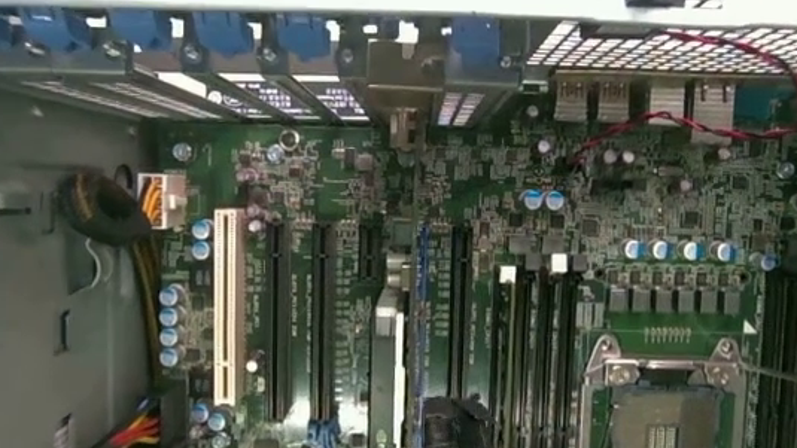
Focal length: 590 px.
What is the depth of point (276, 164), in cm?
26.1
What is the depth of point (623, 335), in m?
0.267
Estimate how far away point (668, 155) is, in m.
0.262
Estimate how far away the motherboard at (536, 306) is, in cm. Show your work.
Real size ≈ 27.1 cm
Edge pixels: (161, 303), (763, 308)
Size in the image = sqrt((763 - 161)^2 + (308 - 303)^2) = 602 px
Distance from the camera = focal length * real size / size in the image = 590 * 27.1 / 602 = 26.6 cm
